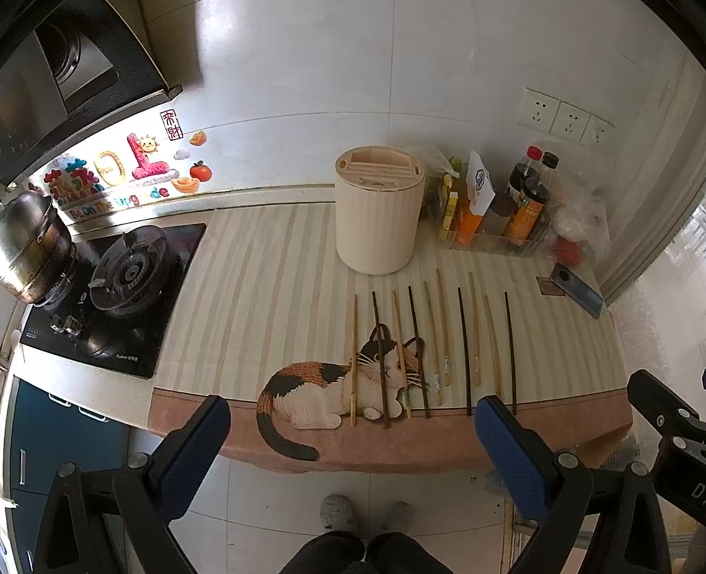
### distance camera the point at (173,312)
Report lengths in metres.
Looks like 0.466m.

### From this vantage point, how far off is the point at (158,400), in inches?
Its depth is about 14.7in.

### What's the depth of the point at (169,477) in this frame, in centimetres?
The point at (169,477) sits about 5.8cm away.

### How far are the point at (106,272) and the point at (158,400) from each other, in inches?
I'd say 12.8in.

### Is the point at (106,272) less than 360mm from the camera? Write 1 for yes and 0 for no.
0

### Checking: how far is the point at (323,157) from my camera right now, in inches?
Looks like 21.2in.

